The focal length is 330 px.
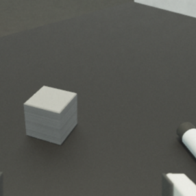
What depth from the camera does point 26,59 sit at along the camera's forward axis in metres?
0.436

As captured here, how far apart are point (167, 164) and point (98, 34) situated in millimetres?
298

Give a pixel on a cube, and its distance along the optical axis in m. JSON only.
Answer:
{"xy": [50, 114], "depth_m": 0.274}

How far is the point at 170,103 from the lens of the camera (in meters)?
0.352

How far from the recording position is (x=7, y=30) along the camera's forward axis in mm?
2452

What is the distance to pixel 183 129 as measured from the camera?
29.1 centimetres

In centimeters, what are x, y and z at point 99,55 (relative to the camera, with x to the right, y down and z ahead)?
(0.2, -5.8, 45.2)

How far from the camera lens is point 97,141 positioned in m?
0.295

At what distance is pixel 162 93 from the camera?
1.213 feet

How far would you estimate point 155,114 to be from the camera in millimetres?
335

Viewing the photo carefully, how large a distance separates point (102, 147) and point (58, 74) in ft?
0.467

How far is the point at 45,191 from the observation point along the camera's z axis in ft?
0.798

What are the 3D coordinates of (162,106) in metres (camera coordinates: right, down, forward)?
(0.066, 0.009, 0.347)
